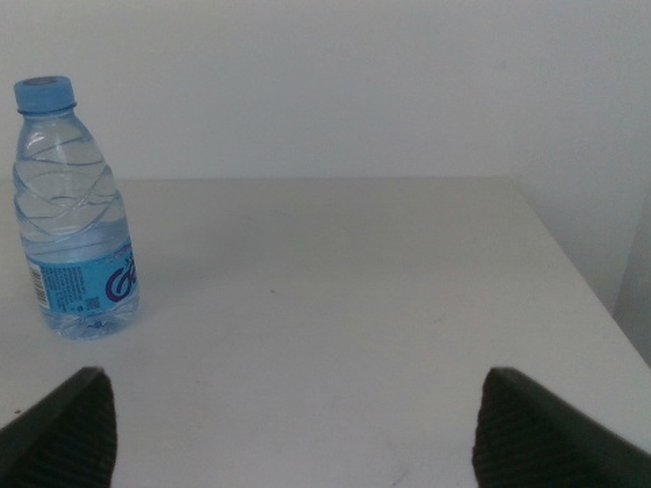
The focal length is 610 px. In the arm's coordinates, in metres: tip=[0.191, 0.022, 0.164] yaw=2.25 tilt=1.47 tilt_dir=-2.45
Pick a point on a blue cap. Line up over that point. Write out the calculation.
Blue cap: pixel (44, 94)
Where the gripper would land: below the picture
Offset right in the picture ≈ -0.130 m
Offset up in the picture ≈ 0.246 m
Picture right, in the arm's axes = (cos(yaw), sin(yaw)) = (cos(2.25), sin(2.25)) = (-0.628, 0.778)
Picture up, in the arm's axes = (-sin(yaw), cos(yaw)) = (-0.778, -0.628)
Move = offset right * picture right + offset up * picture up = -0.130 * (-0.628, 0.778) + 0.246 * (-0.778, -0.628) = (-0.110, -0.256) m
Target = tip + move = (0.191, 0.022) + (-0.110, -0.256) = (0.081, -0.234) m
Length of the move = sqrt((-0.110)^2 + (-0.256)^2) = 0.279 m
Lined up before moving (within 0.02 m)? 0.279 >= 0.02, so no
